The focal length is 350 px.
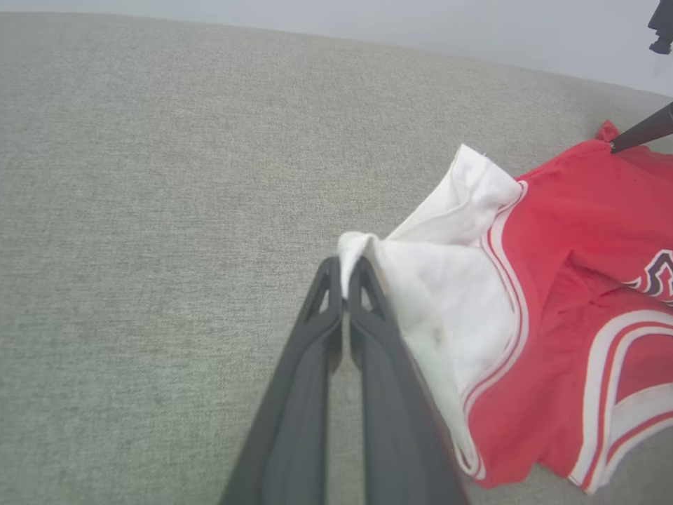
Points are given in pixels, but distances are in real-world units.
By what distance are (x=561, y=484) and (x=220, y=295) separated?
0.187 meters

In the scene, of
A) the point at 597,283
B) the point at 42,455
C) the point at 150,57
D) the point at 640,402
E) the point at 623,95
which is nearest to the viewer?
the point at 42,455

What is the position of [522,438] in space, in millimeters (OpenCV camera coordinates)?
(86, 86, 153)

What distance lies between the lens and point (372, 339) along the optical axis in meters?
0.073

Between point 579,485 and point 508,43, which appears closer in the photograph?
point 579,485

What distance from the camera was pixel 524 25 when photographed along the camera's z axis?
0.556 metres

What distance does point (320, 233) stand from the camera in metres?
0.201

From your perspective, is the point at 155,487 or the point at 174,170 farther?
the point at 174,170

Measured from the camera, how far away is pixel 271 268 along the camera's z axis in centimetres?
18.6

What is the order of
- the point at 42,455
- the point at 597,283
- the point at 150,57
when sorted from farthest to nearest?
the point at 150,57
the point at 597,283
the point at 42,455

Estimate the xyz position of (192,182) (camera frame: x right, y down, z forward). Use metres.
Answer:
(-0.085, -0.042, 0.208)

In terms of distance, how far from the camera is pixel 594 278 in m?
0.213

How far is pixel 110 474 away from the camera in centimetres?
13.6

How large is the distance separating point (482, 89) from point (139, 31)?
0.339 meters

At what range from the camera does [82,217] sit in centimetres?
18.7

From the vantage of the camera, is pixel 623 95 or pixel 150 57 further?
pixel 623 95

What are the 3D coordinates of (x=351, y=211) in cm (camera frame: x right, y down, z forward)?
(1.0, -2.6, 21.3)

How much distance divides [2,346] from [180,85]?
206 millimetres

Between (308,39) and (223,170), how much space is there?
0.734 feet

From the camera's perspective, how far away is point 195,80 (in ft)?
0.891

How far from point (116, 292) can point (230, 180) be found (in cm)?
8.7

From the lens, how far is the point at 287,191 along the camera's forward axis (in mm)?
215

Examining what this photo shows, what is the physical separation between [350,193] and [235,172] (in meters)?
0.073
